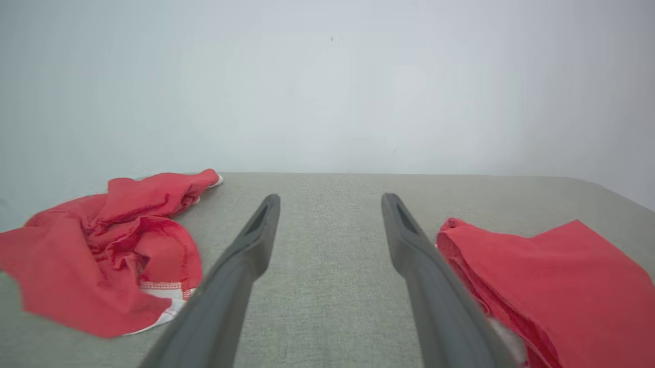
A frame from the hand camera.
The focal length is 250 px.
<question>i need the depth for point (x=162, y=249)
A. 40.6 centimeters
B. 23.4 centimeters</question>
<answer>B.</answer>
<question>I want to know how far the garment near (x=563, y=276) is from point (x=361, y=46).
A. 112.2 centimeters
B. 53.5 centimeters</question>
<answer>B.</answer>
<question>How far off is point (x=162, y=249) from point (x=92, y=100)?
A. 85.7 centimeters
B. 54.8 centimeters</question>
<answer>B.</answer>
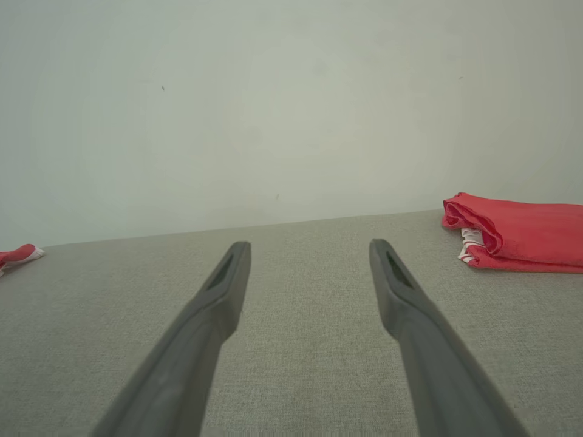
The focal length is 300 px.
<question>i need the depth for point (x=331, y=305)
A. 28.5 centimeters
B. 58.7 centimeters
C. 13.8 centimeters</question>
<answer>A.</answer>
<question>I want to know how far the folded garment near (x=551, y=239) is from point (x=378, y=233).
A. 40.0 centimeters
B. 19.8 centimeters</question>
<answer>B.</answer>
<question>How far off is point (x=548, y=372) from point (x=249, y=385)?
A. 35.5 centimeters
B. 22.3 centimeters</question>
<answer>B.</answer>
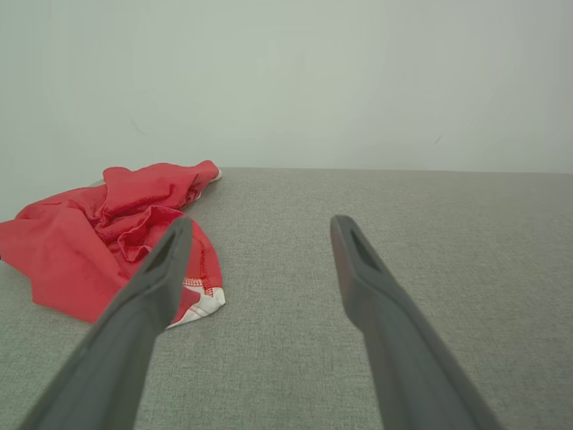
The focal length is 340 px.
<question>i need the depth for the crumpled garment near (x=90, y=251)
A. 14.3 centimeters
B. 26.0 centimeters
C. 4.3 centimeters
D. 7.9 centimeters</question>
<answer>B.</answer>
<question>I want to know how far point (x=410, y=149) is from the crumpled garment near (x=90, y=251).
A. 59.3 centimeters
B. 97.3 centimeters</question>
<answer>A.</answer>
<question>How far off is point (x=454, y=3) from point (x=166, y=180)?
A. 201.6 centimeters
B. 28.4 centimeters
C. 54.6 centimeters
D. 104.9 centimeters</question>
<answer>C.</answer>
